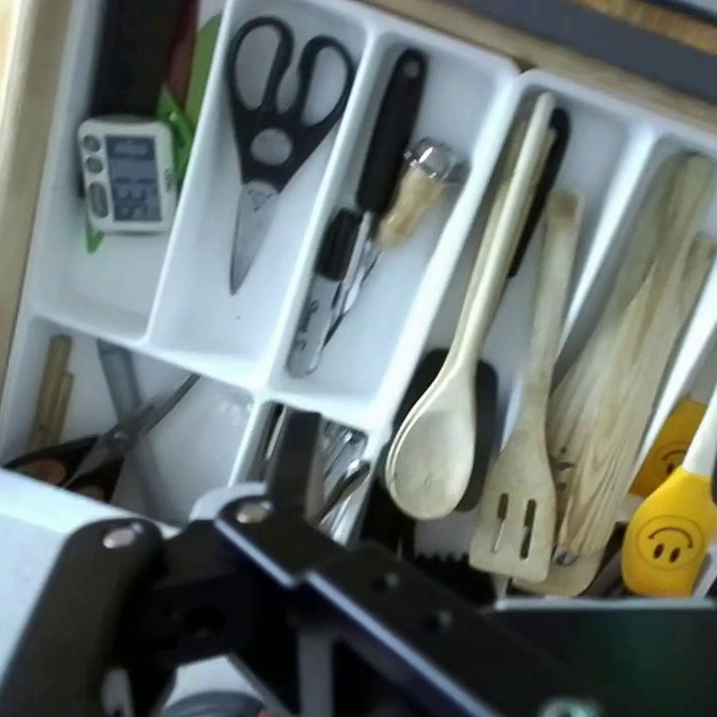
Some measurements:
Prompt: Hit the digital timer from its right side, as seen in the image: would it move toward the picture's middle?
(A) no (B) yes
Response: (A)

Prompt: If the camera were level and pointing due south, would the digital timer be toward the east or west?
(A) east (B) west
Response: (A)

